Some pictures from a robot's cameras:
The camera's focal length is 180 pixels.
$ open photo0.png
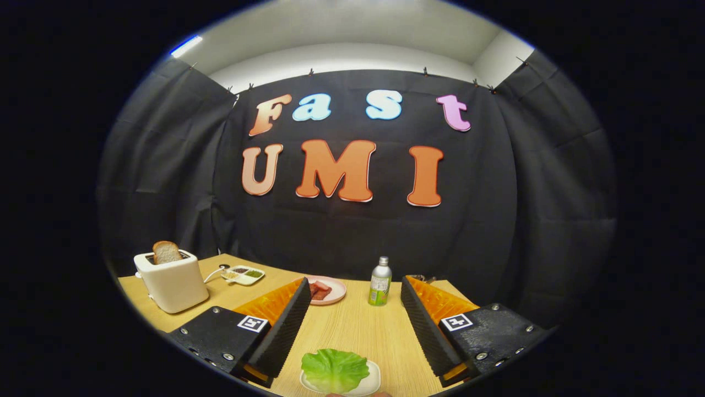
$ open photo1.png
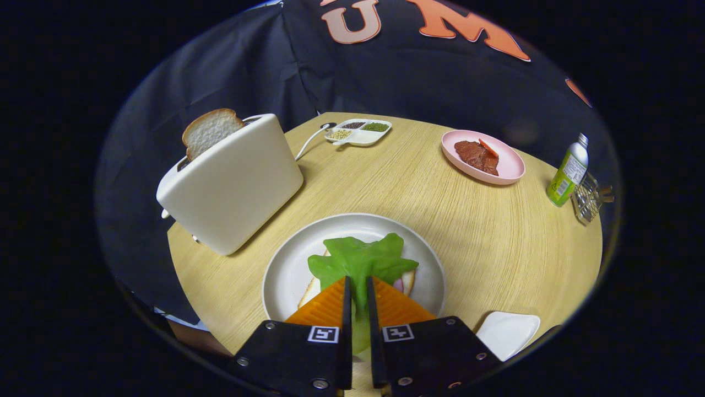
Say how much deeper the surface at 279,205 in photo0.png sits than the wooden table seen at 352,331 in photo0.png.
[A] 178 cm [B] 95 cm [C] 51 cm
[C] 51 cm
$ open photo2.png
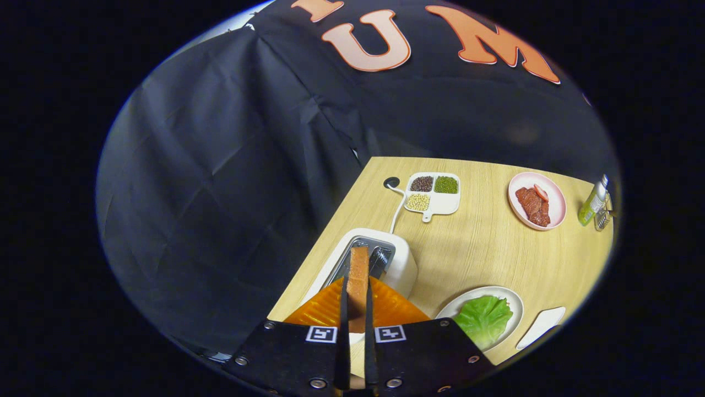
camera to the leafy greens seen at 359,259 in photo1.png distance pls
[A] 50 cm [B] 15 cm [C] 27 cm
[B] 15 cm
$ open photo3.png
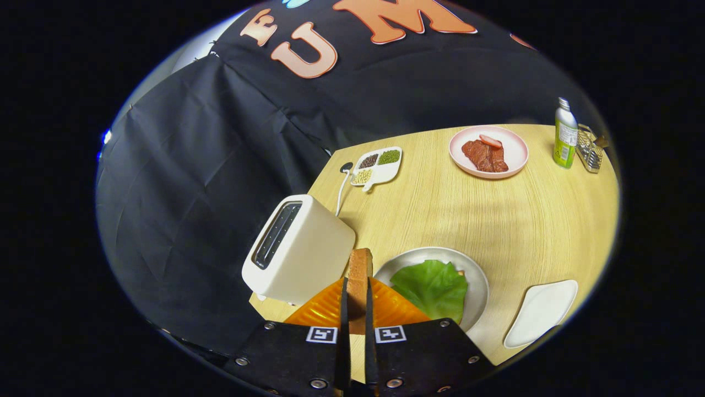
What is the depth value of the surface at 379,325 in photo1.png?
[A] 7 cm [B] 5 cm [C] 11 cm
[A] 7 cm
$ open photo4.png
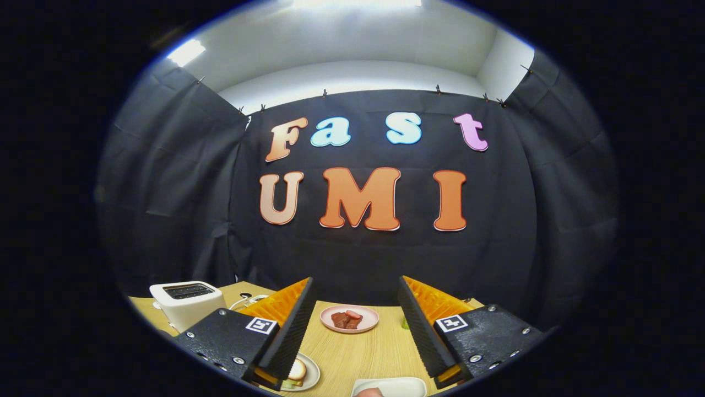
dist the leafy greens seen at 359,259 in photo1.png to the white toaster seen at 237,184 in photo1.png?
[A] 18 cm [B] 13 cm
[A] 18 cm
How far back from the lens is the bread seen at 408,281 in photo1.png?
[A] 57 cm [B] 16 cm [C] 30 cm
[B] 16 cm
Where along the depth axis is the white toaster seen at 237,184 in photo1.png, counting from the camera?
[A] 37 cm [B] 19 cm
[B] 19 cm
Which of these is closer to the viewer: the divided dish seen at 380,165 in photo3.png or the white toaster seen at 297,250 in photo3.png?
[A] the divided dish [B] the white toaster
[B] the white toaster
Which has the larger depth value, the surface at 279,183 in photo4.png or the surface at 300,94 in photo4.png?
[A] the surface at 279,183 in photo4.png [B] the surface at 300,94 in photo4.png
[B] the surface at 300,94 in photo4.png
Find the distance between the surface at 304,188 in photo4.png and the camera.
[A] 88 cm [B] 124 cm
[A] 88 cm
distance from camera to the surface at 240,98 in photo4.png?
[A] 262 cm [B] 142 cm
[B] 142 cm
